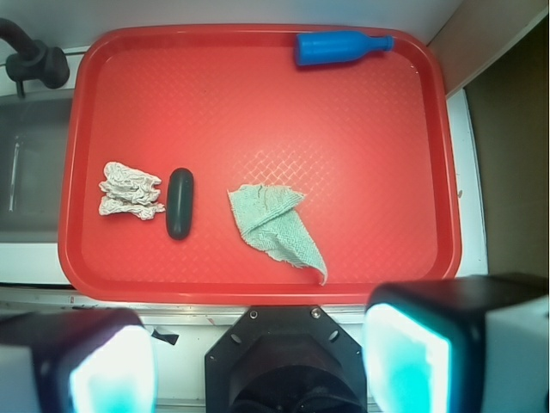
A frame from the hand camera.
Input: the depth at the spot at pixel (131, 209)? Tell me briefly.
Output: Close to 29.2 centimeters.
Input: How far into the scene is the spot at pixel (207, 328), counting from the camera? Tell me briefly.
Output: 28.7 centimeters.
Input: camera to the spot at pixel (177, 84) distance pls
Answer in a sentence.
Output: It's 32.1 centimeters away.
